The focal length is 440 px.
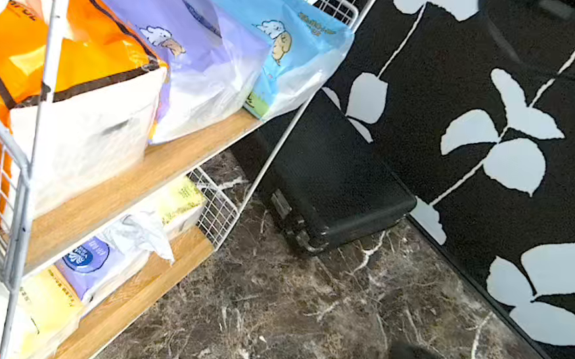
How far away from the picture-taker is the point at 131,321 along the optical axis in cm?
44.0

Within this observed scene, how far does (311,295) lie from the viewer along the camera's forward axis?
0.60m

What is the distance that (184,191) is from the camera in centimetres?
51.6

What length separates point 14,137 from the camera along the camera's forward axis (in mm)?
152

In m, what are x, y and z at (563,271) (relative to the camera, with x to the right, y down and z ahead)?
(0.379, 0.115, 0.791)

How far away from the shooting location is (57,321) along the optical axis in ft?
1.15

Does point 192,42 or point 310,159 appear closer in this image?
point 192,42

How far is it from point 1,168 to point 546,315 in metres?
0.84

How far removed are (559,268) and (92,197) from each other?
0.75 m

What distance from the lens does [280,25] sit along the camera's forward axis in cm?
32.7

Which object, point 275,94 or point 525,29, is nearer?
point 275,94

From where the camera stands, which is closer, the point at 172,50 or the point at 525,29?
the point at 172,50

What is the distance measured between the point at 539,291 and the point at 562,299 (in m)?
0.03

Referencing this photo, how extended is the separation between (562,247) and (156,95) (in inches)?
28.71

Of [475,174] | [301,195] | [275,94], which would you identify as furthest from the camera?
[475,174]

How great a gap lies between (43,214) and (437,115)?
727 millimetres

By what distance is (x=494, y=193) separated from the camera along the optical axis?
0.81m

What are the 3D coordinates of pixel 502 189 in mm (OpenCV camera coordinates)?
(315, 6, 804)

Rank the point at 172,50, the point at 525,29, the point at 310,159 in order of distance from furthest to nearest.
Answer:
the point at 525,29 > the point at 310,159 > the point at 172,50

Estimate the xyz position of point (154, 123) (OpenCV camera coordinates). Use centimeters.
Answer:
(-7.5, -3.0, 23.8)

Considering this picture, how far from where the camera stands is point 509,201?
80.3cm

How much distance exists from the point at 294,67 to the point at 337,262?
0.39 meters

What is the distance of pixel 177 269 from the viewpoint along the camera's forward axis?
0.51 meters
